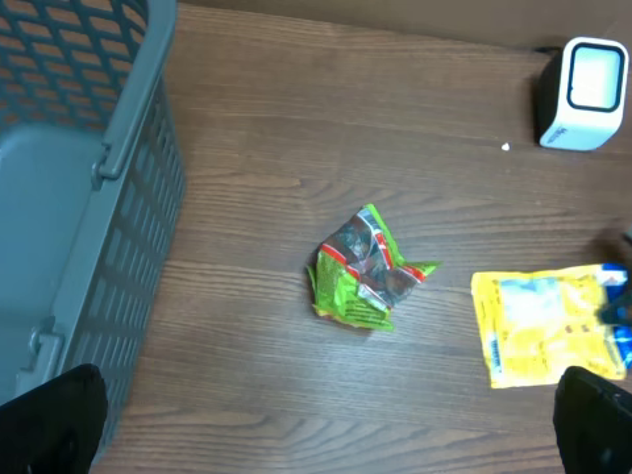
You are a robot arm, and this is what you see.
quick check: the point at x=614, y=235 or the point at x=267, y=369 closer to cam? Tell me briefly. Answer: It looks like the point at x=267, y=369 is nearer.
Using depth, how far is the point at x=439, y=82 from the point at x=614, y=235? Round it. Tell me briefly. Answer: roughly 32 cm
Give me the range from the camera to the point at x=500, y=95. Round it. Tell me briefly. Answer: Roughly 61 cm from the viewpoint.
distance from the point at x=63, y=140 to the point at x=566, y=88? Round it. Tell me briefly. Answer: Close to 65 cm.
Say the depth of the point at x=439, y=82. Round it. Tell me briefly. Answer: It's about 61 cm away.
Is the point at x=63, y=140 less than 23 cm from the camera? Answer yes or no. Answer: no
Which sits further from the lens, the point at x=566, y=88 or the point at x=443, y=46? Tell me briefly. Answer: the point at x=443, y=46
